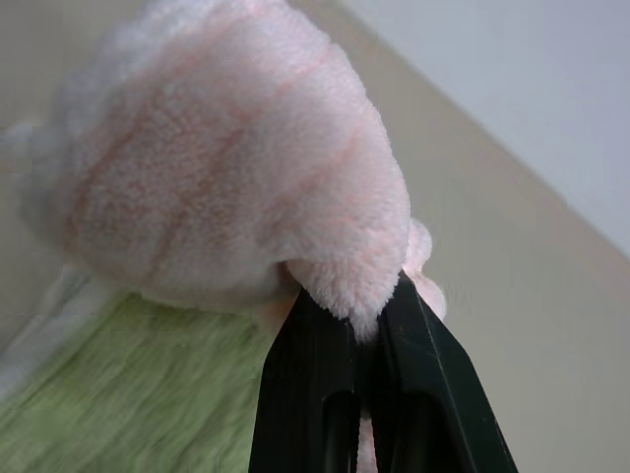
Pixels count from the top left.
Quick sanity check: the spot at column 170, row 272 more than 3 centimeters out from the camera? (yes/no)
Yes.

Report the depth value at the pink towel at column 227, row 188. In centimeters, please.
6.2 centimeters.

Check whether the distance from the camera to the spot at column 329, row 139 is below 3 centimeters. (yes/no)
No.

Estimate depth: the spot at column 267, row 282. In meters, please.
0.070 meters.

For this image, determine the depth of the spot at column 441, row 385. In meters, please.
0.060 meters.

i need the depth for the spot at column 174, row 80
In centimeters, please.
6.2 centimeters.

